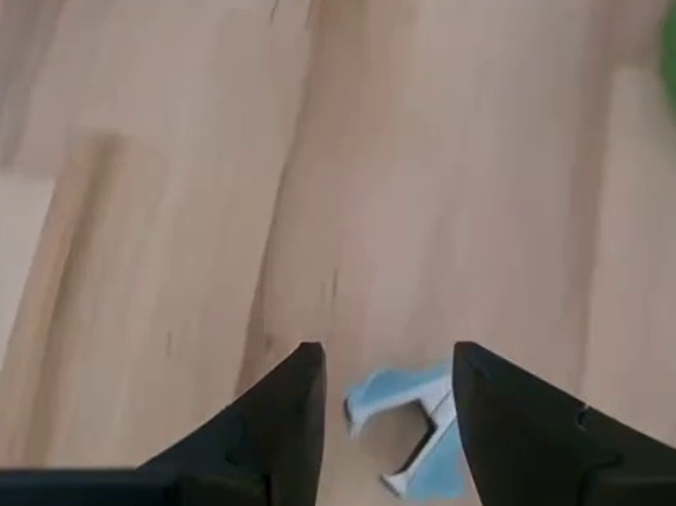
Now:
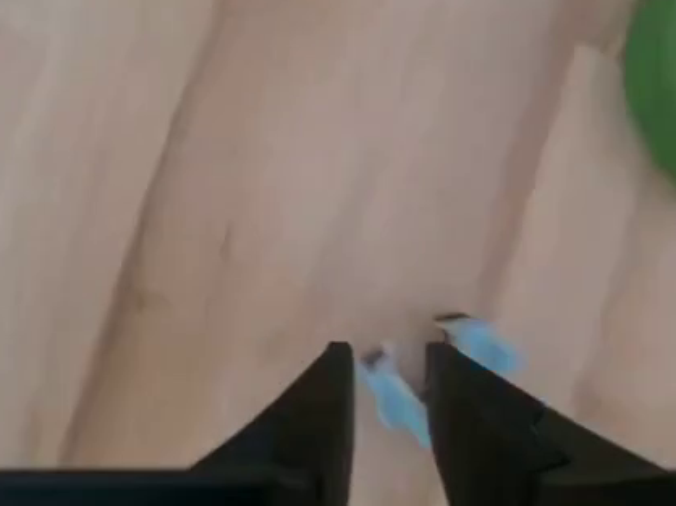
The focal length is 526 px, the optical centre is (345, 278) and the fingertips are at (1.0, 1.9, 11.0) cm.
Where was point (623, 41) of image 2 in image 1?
[659, 56]
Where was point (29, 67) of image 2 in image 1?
[163, 169]
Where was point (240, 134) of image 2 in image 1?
[334, 198]
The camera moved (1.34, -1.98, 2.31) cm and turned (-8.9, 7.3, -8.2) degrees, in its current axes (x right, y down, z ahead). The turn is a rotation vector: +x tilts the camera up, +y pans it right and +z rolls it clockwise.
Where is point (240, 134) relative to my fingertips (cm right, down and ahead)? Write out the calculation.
In image 1: (334, 198)
Lens distortion: small
Without the rotation = (334, 198) rotated by (8.9, -7.3, 8.2) degrees = (283, 105)
Shift in x = 283 - 240 = 43 px
Pixels from centre = 283 - 345 = -62 px
Depth = (focal length * move right - pixels from centre * move ahead) / shift = (526 * 1.34 - (-62) * 2.31) / 43 = (704.84 - (-143.22)) / 43 = 848.06 / 43 = 19.7 cm
Right of the camera = (x - centre x) * depth / focal length = (240 - 345) * 19.7 / 526 = -3.9 cm
Down from the camera = (y - centre y) * depth / focal length = (134 - 278) * 19.7 / 526 = -5.4 cm
From the fingertips = (right, down, depth) - fingertips = (-3.9, -5.4, 19.7) - (1.0, 1.9, 11.0) = (-4.9, -7.3, 8.7) cm
If I closed now, would that point be between the fingertips? no
